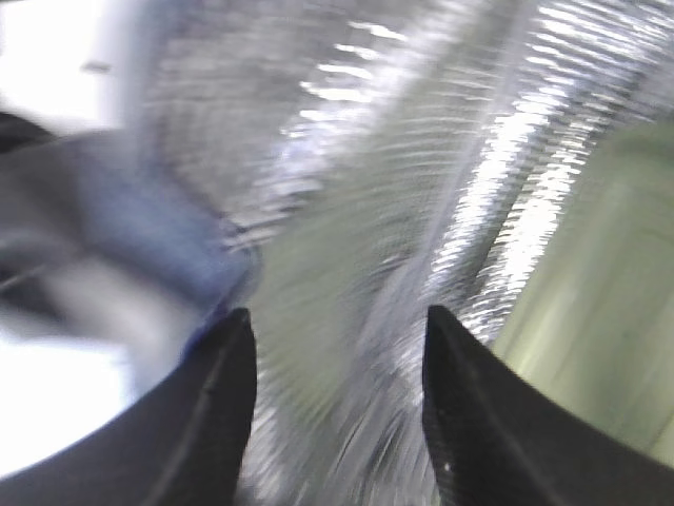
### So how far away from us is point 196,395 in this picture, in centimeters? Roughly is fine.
8 centimeters from the camera.

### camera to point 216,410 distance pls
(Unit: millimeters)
About 86 millimeters from the camera.

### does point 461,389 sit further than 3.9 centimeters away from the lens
yep

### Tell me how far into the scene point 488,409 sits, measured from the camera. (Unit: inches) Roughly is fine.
Its depth is about 3 inches.

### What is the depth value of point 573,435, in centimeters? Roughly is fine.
The camera is 7 centimeters from point 573,435.

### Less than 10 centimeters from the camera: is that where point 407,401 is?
nope

